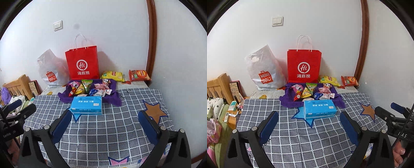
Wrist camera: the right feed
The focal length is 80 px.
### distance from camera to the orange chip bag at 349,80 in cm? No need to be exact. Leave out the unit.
69

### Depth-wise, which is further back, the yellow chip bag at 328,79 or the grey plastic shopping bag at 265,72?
yellow chip bag

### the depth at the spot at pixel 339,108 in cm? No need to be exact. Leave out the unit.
46

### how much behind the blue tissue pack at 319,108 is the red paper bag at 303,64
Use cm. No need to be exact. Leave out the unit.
16

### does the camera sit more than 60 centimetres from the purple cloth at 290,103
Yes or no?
No

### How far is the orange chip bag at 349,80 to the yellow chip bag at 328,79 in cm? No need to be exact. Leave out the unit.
22

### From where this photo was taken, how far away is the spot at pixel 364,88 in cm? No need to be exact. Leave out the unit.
68

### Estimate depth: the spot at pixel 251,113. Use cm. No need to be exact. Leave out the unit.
35

